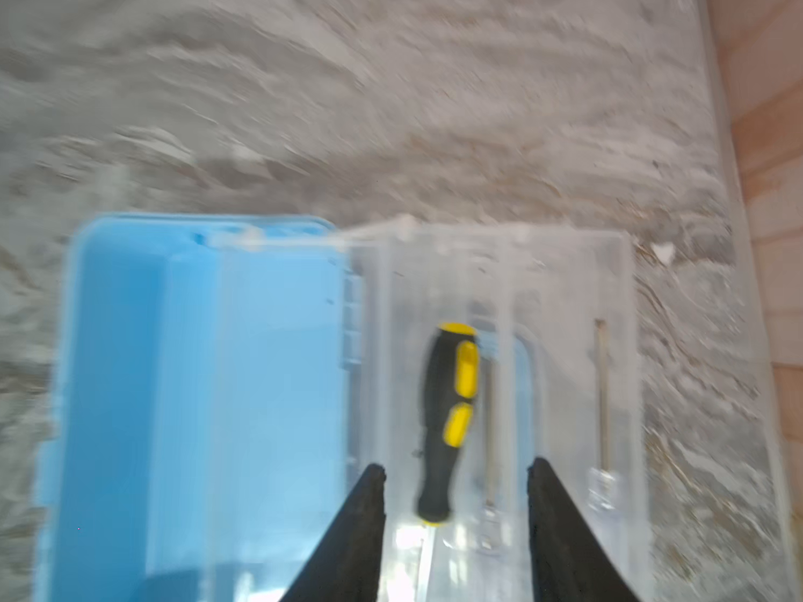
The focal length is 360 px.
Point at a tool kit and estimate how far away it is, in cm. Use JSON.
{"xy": [281, 352], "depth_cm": 27.9}
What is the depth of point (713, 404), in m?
0.31
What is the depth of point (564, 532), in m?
0.07
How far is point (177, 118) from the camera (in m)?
0.29
